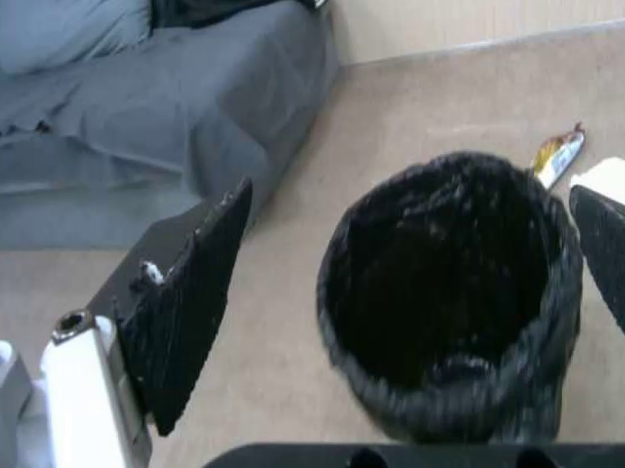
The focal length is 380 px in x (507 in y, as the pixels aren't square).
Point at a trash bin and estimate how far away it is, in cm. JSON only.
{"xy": [448, 290], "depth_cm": 52.9}
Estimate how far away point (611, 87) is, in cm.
93.7
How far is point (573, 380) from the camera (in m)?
0.519
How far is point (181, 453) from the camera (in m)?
0.615
